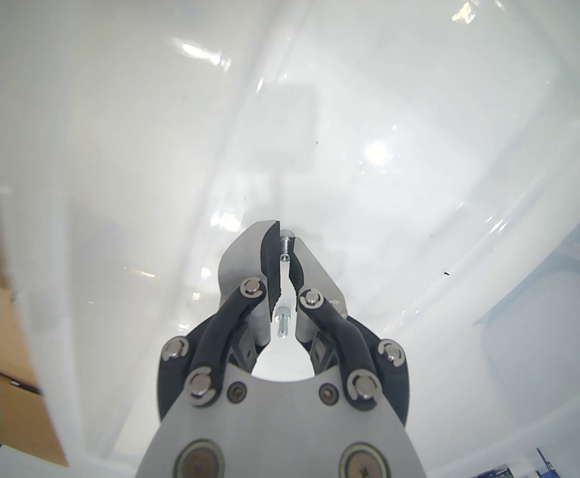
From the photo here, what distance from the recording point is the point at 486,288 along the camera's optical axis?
0.166m

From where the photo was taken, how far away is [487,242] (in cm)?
14.5

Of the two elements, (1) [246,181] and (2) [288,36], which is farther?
(1) [246,181]

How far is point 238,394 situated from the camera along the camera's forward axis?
0.061m

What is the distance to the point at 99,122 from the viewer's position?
0.351 ft

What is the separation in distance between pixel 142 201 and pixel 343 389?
0.139 m

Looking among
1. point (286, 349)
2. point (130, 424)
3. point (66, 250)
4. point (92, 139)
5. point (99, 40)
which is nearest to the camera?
point (99, 40)

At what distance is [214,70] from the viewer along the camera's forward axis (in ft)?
0.317

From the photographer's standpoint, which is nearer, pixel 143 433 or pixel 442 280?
pixel 442 280

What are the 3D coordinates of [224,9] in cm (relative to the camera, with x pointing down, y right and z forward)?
(-9.9, -2.5, 8.5)

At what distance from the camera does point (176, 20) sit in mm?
87

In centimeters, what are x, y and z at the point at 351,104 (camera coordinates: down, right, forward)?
(-6.8, 3.4, 10.5)

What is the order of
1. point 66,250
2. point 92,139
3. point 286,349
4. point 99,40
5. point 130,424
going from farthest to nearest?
point 130,424 → point 286,349 → point 66,250 → point 92,139 → point 99,40

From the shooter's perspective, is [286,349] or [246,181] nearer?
[246,181]

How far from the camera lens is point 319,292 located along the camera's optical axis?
0.090 m

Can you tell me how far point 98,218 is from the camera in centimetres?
13.3

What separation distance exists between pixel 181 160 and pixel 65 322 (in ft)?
0.622

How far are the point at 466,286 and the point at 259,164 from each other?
0.182m

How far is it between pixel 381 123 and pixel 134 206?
5.84 inches

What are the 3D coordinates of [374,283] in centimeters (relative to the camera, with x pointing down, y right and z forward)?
(3.1, 6.9, 16.1)

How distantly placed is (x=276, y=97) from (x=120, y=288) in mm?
170

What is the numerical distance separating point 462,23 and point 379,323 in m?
0.197

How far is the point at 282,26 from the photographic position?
0.292 feet
